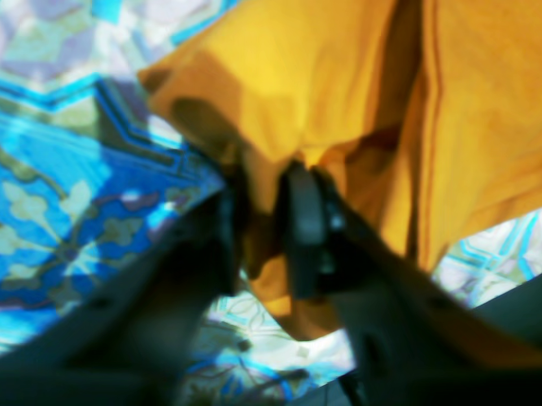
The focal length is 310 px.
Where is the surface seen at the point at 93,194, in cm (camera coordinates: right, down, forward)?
(-6.7, -0.3, 11.7)

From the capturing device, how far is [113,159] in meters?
0.11

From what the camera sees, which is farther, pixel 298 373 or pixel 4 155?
pixel 298 373

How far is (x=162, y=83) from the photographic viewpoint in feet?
0.34

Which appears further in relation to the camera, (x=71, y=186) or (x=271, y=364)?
(x=271, y=364)

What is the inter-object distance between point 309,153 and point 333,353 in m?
0.12

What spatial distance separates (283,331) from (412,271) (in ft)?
0.36

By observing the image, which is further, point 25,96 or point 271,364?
point 271,364

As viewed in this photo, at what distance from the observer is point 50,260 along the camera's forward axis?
124 millimetres

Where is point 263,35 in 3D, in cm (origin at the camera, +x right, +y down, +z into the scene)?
(-0.2, -5.4, 9.9)

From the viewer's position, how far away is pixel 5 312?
0.13 metres

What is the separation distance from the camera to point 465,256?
0.17 m

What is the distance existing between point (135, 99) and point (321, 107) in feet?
0.22

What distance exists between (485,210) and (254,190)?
0.12 meters

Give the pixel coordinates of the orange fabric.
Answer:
[504, 112]

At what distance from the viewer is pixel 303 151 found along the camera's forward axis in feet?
0.38

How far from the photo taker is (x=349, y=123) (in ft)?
0.40

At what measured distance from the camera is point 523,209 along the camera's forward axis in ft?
0.49
